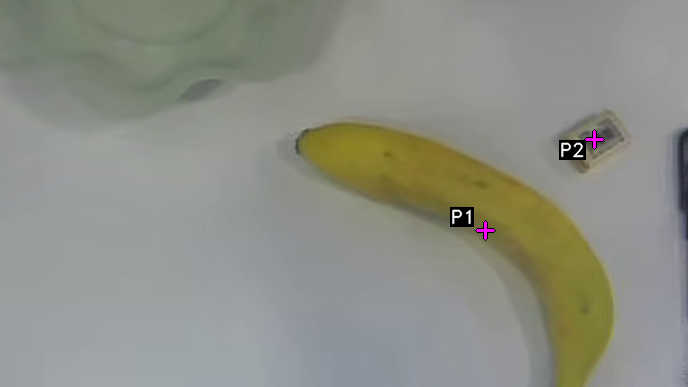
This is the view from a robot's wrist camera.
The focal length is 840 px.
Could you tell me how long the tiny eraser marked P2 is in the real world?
3.5 centimetres
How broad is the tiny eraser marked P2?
2.5 centimetres
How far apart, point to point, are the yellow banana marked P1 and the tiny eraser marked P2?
8.8 centimetres
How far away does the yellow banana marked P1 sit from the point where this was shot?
42.5 centimetres
